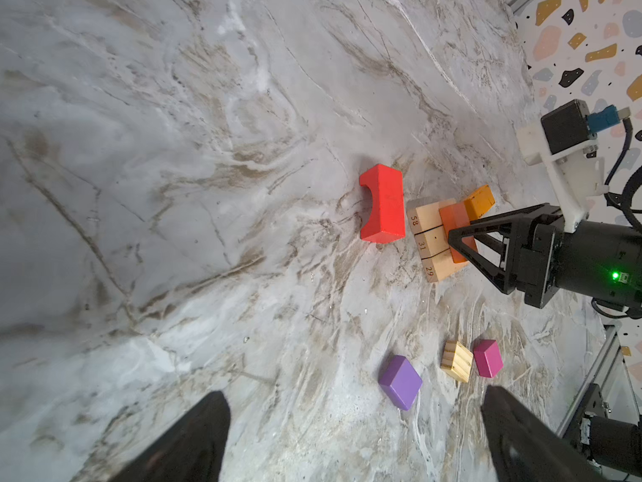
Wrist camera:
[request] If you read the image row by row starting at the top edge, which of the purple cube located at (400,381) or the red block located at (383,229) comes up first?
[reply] the red block
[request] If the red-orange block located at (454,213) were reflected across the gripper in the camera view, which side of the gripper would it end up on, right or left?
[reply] left
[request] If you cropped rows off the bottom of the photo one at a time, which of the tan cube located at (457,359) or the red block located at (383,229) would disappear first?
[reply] the tan cube
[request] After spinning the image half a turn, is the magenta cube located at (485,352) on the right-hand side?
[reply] no
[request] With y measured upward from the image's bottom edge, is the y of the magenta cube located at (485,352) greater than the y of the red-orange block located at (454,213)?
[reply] no
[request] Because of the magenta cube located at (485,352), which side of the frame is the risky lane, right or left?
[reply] right
